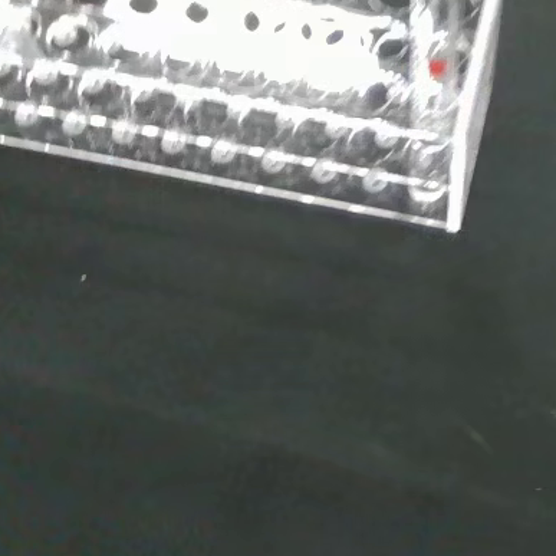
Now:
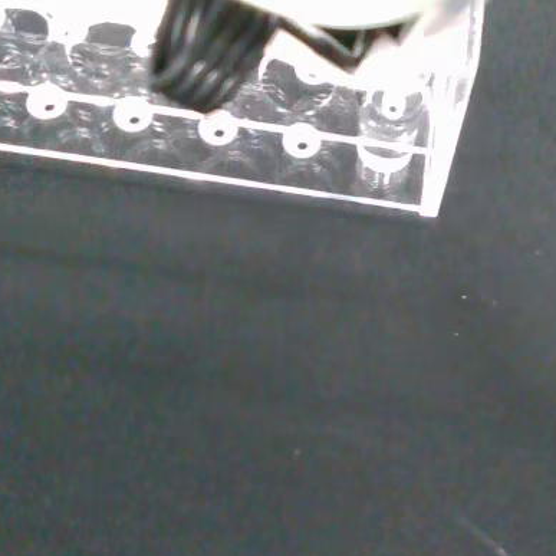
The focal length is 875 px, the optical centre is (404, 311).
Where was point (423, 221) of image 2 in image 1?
[449, 234]
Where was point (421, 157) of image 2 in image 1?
[448, 192]
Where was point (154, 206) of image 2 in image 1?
[283, 215]
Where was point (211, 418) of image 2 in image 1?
[306, 343]
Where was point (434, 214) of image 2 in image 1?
[457, 230]
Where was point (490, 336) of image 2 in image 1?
[484, 307]
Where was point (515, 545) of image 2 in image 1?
[485, 433]
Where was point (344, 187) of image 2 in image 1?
[401, 210]
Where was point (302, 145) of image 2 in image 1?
[375, 183]
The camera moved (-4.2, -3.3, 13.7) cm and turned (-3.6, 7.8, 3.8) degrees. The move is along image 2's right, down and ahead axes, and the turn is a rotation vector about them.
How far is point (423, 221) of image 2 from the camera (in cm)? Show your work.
Same point in image 1: (449, 234)
Lens distortion: small
With the camera's turn undone = (449, 234) rotated by (3.6, -7.8, -3.8) degrees = (322, 179)
Disparity in x = 322 - 423 = -101 px
Pixels from centre = 322 - 404 = -82 px
Depth = (focal length · move right - pixels from centre · move ahead) / disparity = (875 · (-4.2) - (-82) · 13.7) / (-101) = (-3675 - (-1123.4)) / (-101) = -2551.6 / (-101) = 25.3 cm
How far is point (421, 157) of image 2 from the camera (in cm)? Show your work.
Same point in image 1: (448, 192)
Lens distortion: small
With the camera's turn undone = (448, 192) rotated by (3.6, -7.8, -3.8) degrees = (319, 136)
Disparity in x = 319 - 421 = -102 px
Pixels from centre = 319 - 404 = -85 px
Depth = (focal length · move right - pixels from centre · move ahead) / disparity = (875 · (-4.2) - (-85) · 13.7) / (-102) = (-3675 - (-1164.5)) / (-102) = -2510.5 / (-102) = 24.6 cm
